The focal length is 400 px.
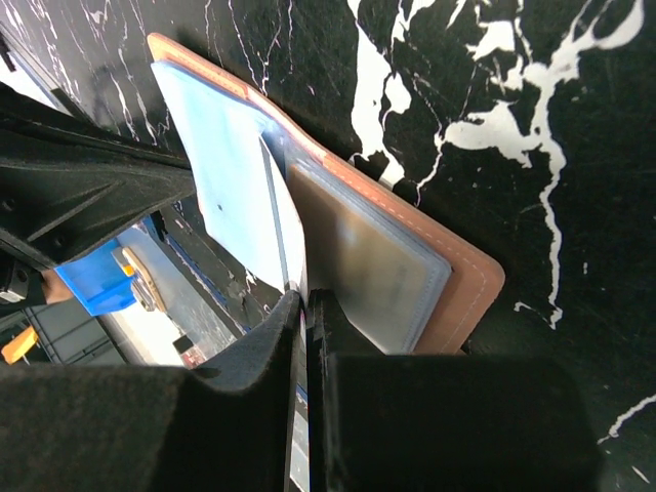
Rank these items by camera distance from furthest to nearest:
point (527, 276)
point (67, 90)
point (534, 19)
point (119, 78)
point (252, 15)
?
1. point (67, 90)
2. point (119, 78)
3. point (252, 15)
4. point (527, 276)
5. point (534, 19)

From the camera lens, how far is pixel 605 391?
0.091 meters

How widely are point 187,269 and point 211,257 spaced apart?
0.100m

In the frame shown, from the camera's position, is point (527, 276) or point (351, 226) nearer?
point (527, 276)

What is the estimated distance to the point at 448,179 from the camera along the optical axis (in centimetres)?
9.3

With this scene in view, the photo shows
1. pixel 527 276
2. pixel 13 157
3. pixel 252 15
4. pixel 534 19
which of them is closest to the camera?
pixel 534 19

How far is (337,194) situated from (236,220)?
7.8cm

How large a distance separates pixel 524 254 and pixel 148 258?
0.578m

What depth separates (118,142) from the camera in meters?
0.182

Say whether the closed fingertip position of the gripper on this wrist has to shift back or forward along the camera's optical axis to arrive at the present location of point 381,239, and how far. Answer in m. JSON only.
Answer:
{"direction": "back", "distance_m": 0.037}

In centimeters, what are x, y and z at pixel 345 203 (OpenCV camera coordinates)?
(0.5, -1.3, 11.6)

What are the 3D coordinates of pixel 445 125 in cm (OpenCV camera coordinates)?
(2.5, -2.7, 8.6)

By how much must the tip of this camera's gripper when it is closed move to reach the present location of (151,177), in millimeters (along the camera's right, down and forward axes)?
(-76, -51, 40)

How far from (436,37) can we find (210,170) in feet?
0.393

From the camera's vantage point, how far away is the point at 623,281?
7.4 centimetres

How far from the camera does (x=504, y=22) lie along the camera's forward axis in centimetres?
6.6

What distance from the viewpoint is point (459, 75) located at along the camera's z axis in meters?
0.077

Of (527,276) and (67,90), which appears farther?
(67,90)

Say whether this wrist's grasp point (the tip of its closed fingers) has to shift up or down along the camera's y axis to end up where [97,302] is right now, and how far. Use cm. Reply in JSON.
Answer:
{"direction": "down", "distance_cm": 9.1}

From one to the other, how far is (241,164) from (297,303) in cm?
5.8

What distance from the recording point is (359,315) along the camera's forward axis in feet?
0.469

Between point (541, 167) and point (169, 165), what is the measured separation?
170mm

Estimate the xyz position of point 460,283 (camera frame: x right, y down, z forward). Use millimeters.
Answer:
(33, 8, 101)

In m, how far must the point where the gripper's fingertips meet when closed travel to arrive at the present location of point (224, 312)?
0.223

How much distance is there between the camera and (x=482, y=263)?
0.306 feet

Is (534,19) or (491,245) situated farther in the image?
(491,245)

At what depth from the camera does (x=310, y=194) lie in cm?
13.0
